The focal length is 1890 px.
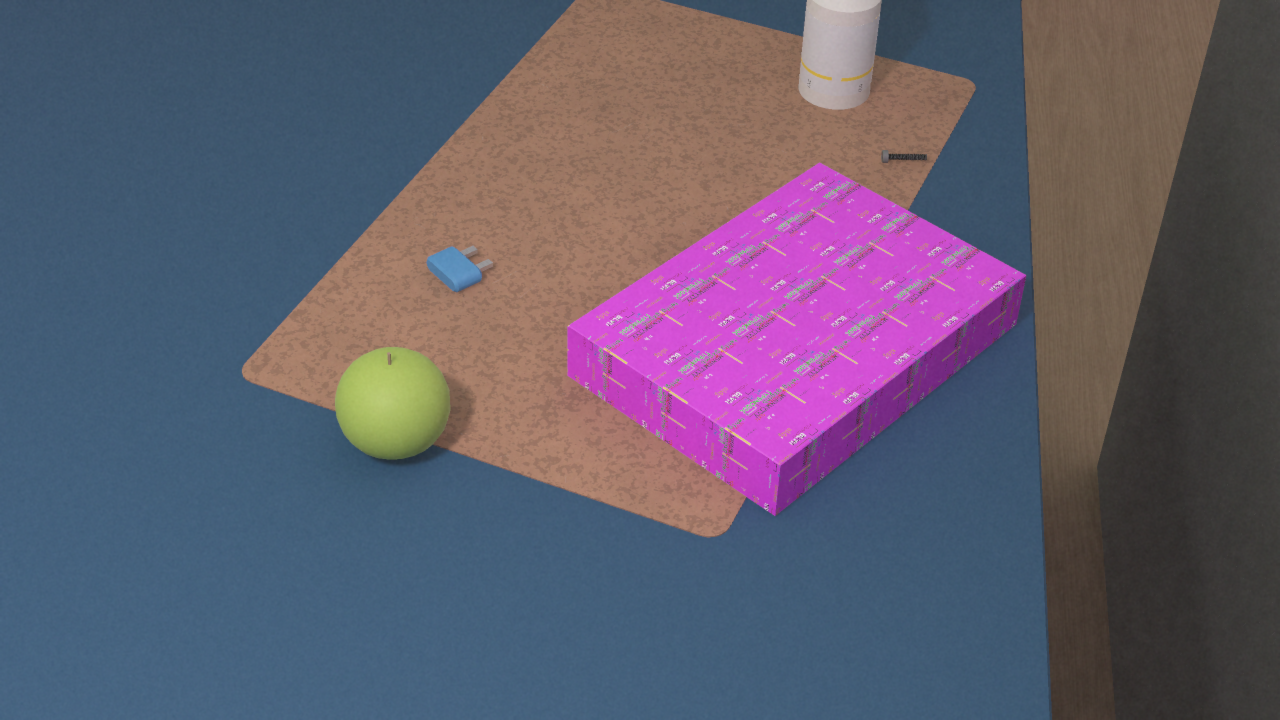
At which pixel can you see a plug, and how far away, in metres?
(457, 267), 1.542 metres

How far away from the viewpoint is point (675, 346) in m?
1.42

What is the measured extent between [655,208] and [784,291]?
20.5cm

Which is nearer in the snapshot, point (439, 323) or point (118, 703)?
point (118, 703)

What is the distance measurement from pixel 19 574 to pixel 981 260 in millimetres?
762

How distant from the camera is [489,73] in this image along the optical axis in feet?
5.85

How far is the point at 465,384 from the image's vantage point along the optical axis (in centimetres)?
146.0

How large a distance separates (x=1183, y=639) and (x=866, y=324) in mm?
623

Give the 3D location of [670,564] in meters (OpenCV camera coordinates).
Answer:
(0.021, 0.143, 1.329)

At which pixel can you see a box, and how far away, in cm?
(794,333), 143.4 cm

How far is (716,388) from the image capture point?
1.39m

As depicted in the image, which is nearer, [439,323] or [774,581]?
[774,581]

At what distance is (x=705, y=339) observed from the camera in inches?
56.17

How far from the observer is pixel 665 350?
4.646 feet

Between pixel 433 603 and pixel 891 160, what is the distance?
0.64 metres

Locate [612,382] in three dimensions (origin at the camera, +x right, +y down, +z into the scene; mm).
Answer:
(-21, 17, 1429)

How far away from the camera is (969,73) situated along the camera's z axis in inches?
71.09

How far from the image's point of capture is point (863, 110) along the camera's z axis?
175.2 centimetres
